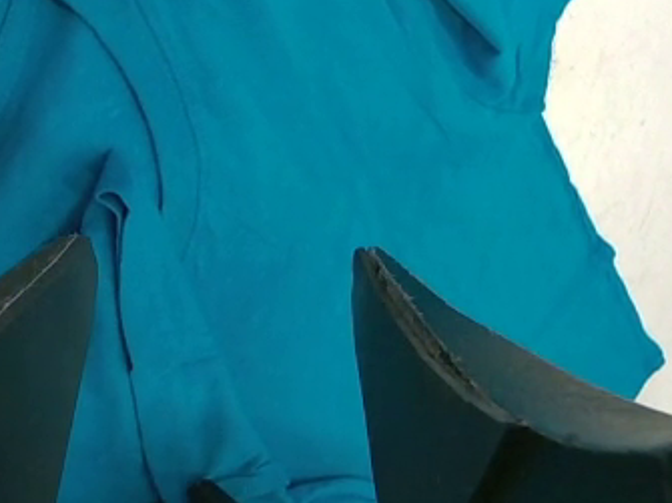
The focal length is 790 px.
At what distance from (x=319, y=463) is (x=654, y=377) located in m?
0.450

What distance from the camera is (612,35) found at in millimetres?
456

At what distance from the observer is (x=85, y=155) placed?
0.780ft

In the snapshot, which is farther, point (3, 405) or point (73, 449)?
point (73, 449)

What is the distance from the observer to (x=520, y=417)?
0.075 meters

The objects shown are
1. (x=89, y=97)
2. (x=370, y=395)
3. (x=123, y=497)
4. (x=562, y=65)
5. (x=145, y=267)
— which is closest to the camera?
(x=370, y=395)

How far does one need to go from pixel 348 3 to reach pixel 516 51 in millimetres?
118

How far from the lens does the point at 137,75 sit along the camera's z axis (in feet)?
0.786

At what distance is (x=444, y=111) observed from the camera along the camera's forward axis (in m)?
0.363

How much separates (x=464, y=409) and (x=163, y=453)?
25.2 cm

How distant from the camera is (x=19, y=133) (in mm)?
218

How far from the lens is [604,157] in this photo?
1.663 ft

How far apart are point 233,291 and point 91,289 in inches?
6.28

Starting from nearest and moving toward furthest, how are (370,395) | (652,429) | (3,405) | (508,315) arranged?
1. (652,429)
2. (3,405)
3. (370,395)
4. (508,315)

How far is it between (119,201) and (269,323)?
0.357ft

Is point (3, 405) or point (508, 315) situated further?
point (508, 315)

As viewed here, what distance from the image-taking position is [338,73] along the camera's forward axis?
307mm

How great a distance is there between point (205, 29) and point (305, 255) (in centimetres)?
11.6

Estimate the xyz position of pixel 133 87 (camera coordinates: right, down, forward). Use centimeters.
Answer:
(-6.4, -5.2, 24.0)

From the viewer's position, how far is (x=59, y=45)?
216 millimetres

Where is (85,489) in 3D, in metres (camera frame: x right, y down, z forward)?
(-0.092, 0.087, 0.289)

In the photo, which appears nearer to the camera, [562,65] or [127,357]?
[127,357]

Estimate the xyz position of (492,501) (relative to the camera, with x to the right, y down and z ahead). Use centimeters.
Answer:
(1.3, 2.0, 6.9)
